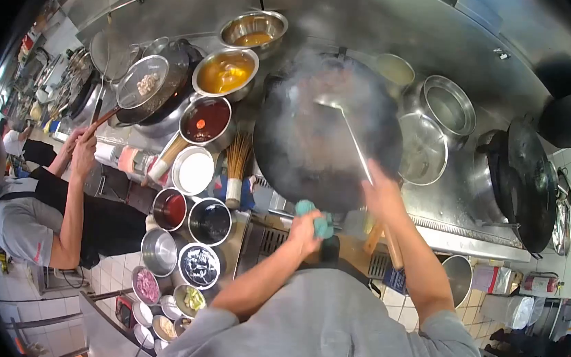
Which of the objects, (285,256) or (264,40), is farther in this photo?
(264,40)

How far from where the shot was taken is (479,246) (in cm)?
61.3

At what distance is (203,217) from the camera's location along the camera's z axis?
70.6 cm

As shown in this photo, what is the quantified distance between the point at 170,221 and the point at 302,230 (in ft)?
1.798

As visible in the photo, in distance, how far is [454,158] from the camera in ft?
2.487

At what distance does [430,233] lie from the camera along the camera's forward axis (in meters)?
0.681

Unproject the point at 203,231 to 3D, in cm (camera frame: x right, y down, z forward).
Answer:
(-30.5, 19.2, 72.4)

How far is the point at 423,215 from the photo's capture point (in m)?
0.719

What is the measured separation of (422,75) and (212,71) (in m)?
0.944

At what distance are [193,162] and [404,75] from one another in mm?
968

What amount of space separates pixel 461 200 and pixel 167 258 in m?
1.306

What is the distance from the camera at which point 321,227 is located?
1.575ft

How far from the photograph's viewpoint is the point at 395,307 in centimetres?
122.4

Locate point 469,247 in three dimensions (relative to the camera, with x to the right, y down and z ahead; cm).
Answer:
(81.2, 29.5, 62.6)

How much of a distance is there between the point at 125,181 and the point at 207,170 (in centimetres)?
113.5

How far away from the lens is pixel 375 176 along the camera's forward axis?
1.440 ft

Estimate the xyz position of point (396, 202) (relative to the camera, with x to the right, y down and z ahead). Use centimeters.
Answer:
(23.6, 5.0, 40.1)

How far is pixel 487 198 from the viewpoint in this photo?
66.2 centimetres

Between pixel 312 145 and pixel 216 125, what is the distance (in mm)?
338
